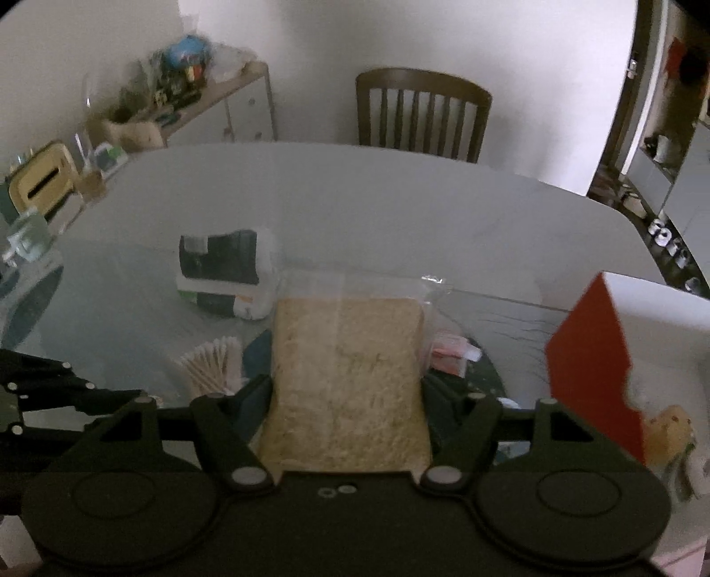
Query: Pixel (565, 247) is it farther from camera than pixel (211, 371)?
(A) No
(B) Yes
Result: (B) Yes
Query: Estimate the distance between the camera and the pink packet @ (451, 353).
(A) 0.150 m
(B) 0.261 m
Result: (B) 0.261 m
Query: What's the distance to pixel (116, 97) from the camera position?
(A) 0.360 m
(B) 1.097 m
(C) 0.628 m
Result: (C) 0.628 m
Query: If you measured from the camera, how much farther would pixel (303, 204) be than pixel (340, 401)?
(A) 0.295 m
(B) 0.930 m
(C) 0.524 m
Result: (A) 0.295 m
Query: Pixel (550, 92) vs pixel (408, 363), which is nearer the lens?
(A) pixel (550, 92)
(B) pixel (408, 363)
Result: (B) pixel (408, 363)
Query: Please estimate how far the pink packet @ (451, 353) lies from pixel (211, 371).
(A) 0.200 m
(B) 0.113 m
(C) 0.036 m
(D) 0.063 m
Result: (A) 0.200 m
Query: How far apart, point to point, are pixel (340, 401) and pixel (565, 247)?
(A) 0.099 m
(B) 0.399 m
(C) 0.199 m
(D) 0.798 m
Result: (B) 0.399 m
